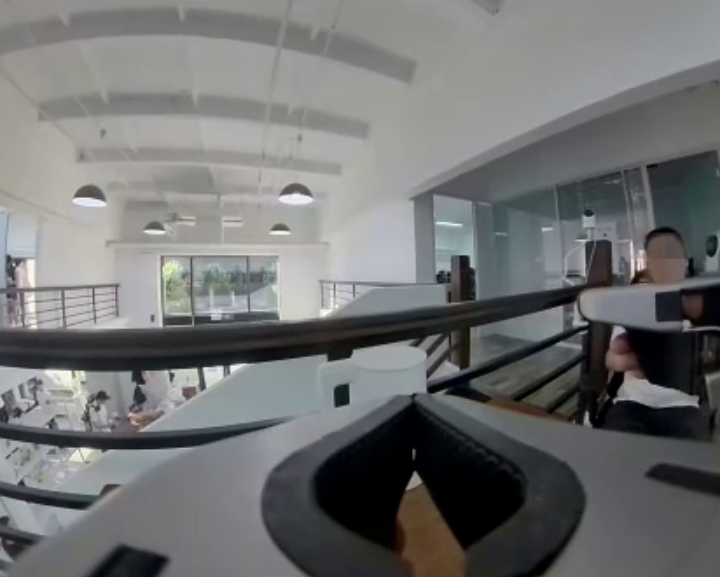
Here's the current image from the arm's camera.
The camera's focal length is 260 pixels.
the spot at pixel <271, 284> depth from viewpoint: 596.1 cm
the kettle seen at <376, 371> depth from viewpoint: 41.7 cm
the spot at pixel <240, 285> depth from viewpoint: 576.6 cm
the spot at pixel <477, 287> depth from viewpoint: 424.6 cm
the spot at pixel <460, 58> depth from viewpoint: 208.7 cm
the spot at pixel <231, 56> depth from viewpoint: 248.7 cm
